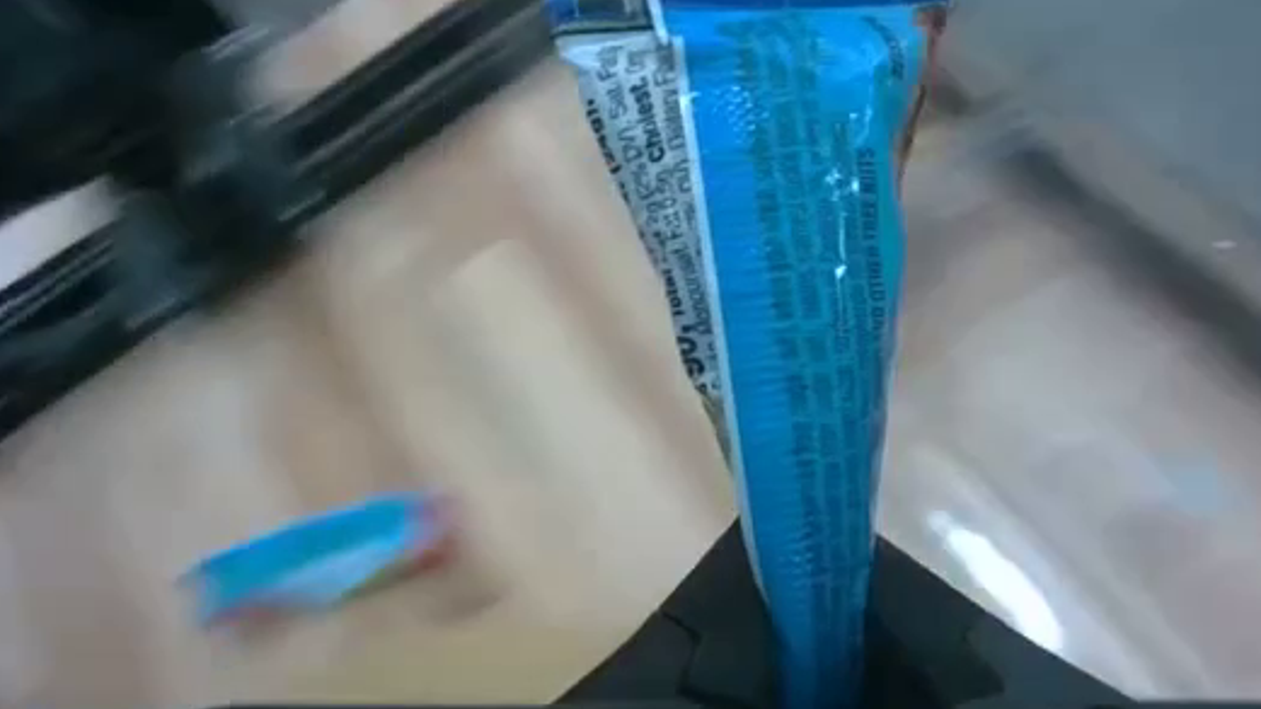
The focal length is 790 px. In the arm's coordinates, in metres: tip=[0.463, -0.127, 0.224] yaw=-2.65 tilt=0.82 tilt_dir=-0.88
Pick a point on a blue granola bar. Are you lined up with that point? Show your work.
Blue granola bar: pixel (799, 356)
Going straight down, the gripper lands at: (793, 542)
Gap right in the picture ≈ 0.006 m
Gap up in the picture ≈ 0.005 m
Picture right, in the arm's axes = (cos(yaw), sin(yaw)) = (cos(-2.65), sin(-2.65)) = (-0.882, -0.472)
Picture up, in the arm's axes = (-sin(yaw), cos(yaw)) = (0.472, -0.882)
Move = gap right * picture right + gap up * picture up = 0.006 * (-0.882, -0.472) + 0.005 * (0.472, -0.882) = (-0.003, -0.007) m
Goal = tip + move = (0.463, -0.127) + (-0.003, -0.007) = (0.460, -0.134) m
Distance to move = sqrt((-0.003)^2 + (-0.007)^2) = 0.008 m
Lined up (within 0.02 m)? 0.008 < 0.02, so yes
